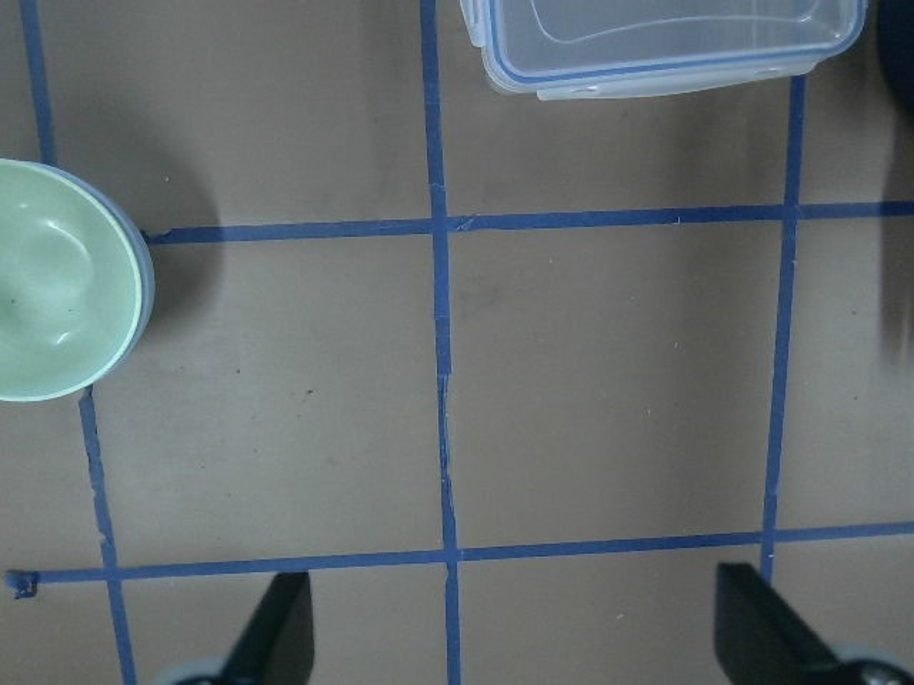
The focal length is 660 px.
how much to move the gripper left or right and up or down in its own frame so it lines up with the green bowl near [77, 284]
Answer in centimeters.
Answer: Left 25.9 centimeters and up 6.5 centimeters
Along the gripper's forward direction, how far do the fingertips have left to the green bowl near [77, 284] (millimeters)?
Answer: Around 275 millimeters
